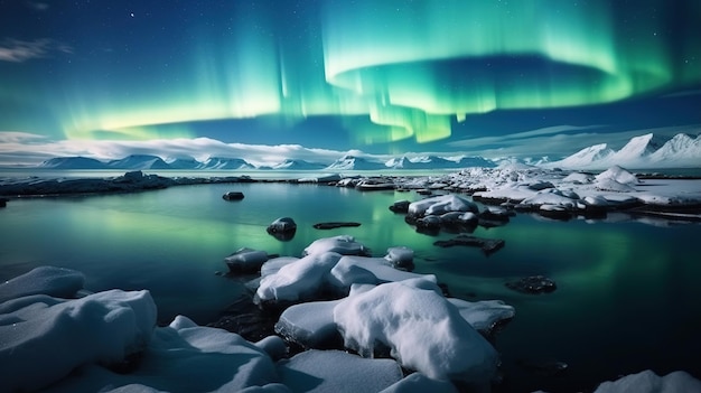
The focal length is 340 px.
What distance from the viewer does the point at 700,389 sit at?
12.0ft

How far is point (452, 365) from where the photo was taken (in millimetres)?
4453

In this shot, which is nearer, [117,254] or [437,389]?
[437,389]

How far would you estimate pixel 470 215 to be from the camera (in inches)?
776

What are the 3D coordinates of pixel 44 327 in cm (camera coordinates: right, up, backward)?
(-359, -154, -394)

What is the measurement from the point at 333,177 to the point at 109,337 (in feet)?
236

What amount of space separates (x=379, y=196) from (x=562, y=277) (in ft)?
107

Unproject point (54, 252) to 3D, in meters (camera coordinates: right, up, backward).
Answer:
(-13.27, -2.51, -15.05)

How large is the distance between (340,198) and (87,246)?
27.0m

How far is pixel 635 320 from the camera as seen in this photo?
24.2ft

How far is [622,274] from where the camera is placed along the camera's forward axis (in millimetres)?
10781

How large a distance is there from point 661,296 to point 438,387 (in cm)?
846

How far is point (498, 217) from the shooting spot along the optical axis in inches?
843

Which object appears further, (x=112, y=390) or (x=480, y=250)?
(x=480, y=250)

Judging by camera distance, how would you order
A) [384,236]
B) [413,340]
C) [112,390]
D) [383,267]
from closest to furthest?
[112,390] < [413,340] < [383,267] < [384,236]

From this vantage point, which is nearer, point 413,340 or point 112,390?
point 112,390

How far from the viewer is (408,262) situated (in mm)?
11523

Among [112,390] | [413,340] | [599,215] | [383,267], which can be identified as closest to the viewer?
[112,390]

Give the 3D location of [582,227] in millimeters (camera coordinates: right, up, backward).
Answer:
(13180, -1778, -19047)

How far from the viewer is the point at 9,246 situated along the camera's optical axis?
629 inches

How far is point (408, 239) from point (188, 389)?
13.5m

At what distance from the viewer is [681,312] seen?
25.2 feet

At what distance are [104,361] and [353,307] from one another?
347 centimetres
